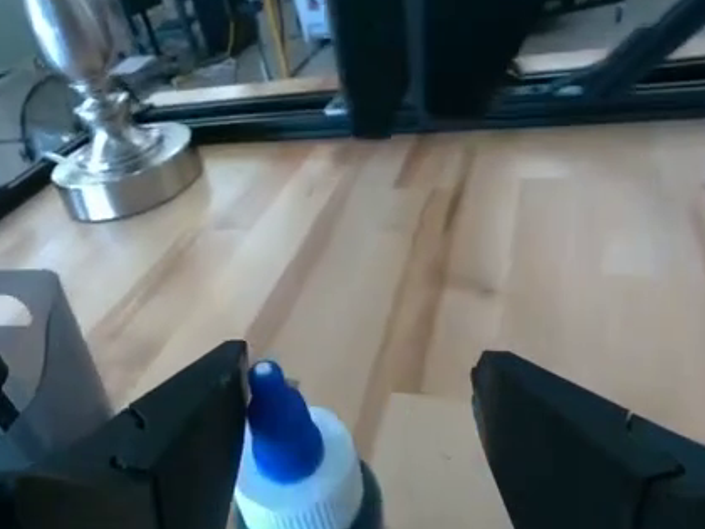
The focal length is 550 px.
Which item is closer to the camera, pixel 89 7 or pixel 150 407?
pixel 150 407

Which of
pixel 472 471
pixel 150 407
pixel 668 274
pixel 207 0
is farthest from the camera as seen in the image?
pixel 207 0

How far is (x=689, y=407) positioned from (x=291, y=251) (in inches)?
9.22

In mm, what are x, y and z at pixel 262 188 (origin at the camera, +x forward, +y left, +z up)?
(450, 76, 63)

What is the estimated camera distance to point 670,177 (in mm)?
346

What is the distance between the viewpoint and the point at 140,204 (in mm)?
446

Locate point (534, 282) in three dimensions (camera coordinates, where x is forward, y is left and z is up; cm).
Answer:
(29.3, -9.5, -1.0)

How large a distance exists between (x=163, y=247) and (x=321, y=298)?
15.1cm

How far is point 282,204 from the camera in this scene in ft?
1.380

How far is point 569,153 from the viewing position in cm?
39.5

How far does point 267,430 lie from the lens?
0.098m

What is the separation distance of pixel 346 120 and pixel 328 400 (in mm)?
307

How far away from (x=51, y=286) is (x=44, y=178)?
37.9 cm

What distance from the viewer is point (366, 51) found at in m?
0.151

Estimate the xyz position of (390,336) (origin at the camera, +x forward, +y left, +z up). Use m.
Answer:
(0.279, -0.019, -0.037)

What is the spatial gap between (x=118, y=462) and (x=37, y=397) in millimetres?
170

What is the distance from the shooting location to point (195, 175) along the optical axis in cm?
48.4

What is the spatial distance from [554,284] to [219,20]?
3.801 metres

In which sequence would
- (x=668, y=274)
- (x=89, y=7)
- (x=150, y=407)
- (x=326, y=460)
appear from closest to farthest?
(x=150, y=407)
(x=326, y=460)
(x=668, y=274)
(x=89, y=7)

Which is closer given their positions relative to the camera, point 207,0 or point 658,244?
point 658,244

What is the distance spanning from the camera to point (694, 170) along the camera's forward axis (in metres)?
0.349

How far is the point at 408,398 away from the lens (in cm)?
24.4

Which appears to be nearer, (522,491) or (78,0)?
(522,491)
